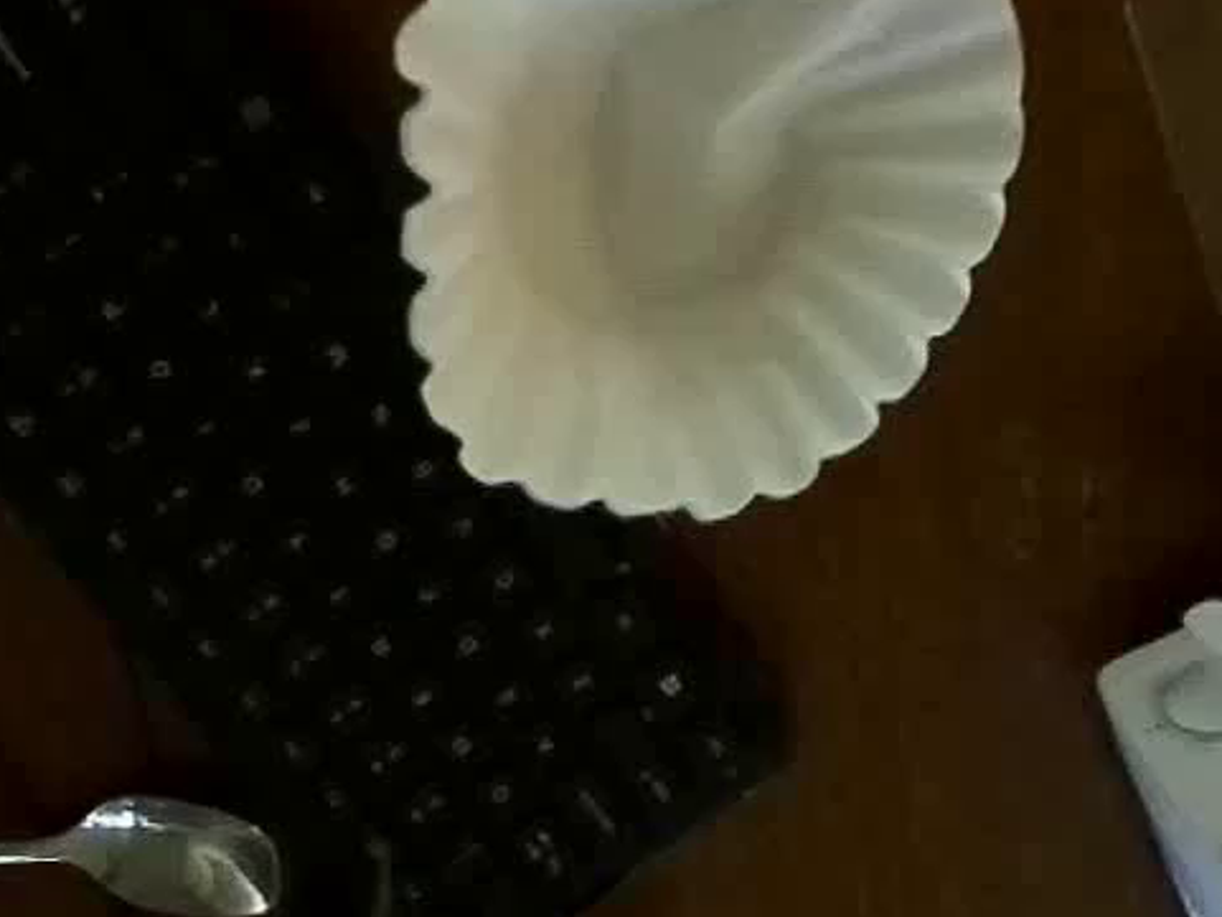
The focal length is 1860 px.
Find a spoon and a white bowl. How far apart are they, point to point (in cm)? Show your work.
Spoon: pixel (168, 852), depth ~ 54.4 cm
White bowl: pixel (710, 44), depth ~ 46.8 cm
Offset across the image ~ 25.7 cm
Depth offset = 54.4 - 46.8 = 7.6 cm
Total distance = sqrt(offset across the image**2 + depth offset**2) = sqrt(25.7**2 + 7.6**2) = 26.8 cm
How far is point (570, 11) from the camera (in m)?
0.45
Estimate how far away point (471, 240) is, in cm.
45.9
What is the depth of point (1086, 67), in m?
0.47
